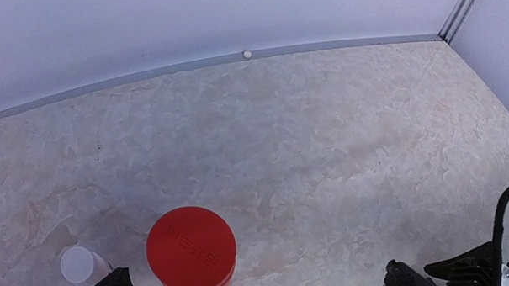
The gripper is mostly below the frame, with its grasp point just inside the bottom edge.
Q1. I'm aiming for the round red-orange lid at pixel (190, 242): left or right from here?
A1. left

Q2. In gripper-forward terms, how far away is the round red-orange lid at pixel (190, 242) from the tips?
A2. 0.053 m

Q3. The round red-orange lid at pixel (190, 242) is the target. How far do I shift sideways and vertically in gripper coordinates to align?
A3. 0.037 m to the left, 0.034 m down

